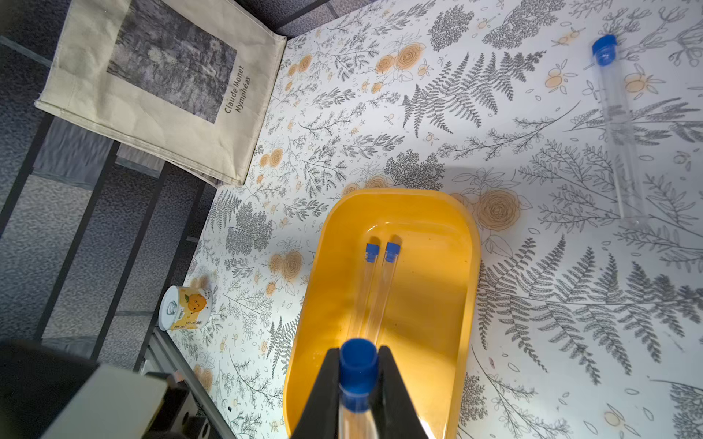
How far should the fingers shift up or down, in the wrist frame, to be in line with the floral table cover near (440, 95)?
Up: 3.2 inches.
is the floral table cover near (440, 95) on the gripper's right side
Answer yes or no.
Yes.
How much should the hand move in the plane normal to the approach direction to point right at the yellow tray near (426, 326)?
Right: 2.8 inches, down: 4.4 inches.
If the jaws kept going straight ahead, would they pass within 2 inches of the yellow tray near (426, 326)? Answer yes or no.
No.
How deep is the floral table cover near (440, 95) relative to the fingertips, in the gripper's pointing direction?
11.1 inches.
